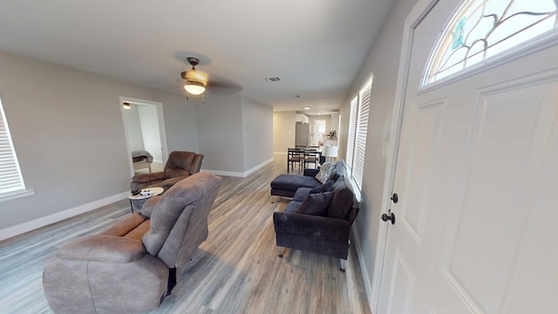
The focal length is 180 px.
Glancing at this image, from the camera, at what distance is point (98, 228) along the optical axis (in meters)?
2.69

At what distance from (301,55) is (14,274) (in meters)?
3.94

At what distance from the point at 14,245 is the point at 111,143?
1.85 m

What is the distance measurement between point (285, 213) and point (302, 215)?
0.19 metres

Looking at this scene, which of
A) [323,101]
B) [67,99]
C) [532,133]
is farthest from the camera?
[323,101]

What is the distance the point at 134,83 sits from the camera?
12.3 ft

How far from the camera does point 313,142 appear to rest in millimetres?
12039

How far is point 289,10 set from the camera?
4.89 ft

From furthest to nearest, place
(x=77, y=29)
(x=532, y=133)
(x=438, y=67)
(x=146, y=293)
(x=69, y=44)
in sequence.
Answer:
(x=69, y=44), (x=77, y=29), (x=146, y=293), (x=438, y=67), (x=532, y=133)

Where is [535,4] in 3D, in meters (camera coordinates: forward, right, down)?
(0.46, 0.66, -0.39)

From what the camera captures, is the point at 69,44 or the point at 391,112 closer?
the point at 391,112

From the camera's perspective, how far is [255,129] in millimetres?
6066

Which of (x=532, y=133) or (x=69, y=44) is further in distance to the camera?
(x=69, y=44)

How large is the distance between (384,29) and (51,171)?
15.8ft

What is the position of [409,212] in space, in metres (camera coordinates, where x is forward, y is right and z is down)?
(0.98, 0.72, 0.30)

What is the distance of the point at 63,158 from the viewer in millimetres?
2875

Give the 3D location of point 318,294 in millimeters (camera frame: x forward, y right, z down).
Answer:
(1641, 365, 1264)

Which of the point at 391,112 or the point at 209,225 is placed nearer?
the point at 391,112

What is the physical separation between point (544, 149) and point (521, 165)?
0.19 ft

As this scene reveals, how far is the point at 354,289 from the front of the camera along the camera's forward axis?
5.55 feet

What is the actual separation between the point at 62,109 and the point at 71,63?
2.46ft

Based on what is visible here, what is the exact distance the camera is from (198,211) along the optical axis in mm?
1518

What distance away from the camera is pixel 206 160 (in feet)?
18.5
